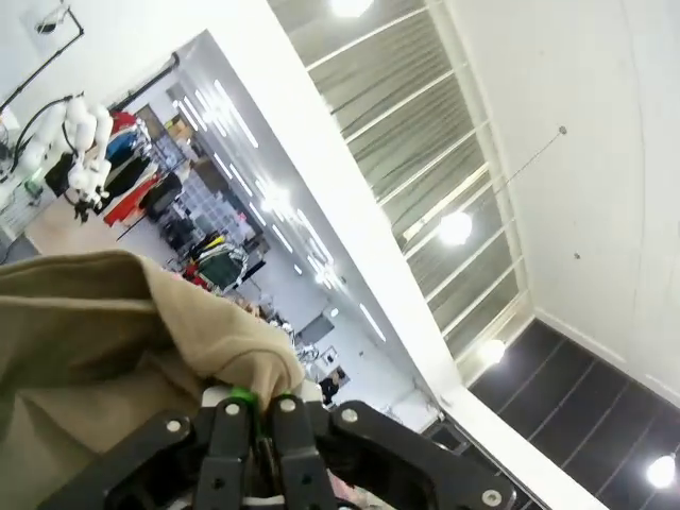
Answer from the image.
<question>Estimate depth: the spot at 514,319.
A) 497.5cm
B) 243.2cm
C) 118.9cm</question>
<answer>A) 497.5cm</answer>
